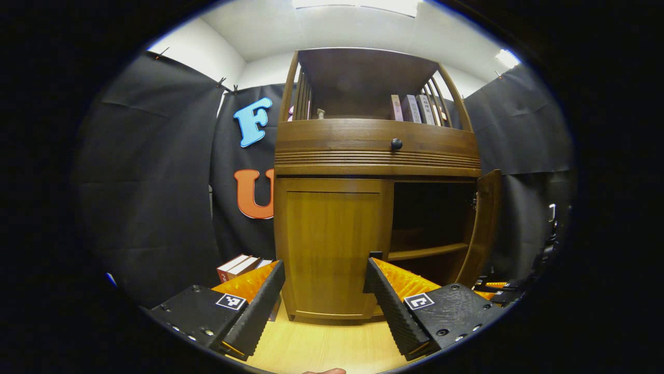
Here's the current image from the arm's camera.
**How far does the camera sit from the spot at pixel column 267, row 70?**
Around 1024 mm.

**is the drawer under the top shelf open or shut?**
The drawer is shut.

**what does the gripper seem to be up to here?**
It looks like the two-jaw gripper is working at the front of a wooden cabinet, probably handling its doors.

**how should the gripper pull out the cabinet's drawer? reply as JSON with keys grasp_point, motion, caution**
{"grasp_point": "round dark knob on the drawer front", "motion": "close the jaws on the knob and pull straight out, slowly", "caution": "avoid jerking, so the items on the shelf above don't tip over"}

